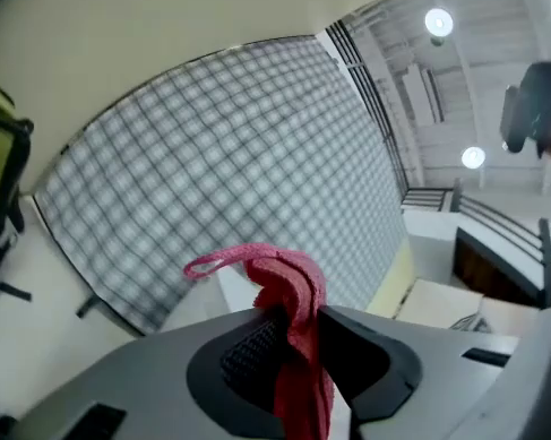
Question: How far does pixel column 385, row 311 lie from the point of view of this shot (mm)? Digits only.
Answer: 1380

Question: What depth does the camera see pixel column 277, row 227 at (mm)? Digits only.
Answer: 722

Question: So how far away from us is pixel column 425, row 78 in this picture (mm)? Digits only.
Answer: 2171

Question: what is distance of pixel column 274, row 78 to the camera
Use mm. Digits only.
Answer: 697

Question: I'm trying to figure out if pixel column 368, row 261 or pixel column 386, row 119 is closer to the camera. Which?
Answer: pixel column 368, row 261

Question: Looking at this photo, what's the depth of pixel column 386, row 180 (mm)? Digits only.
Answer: 1115

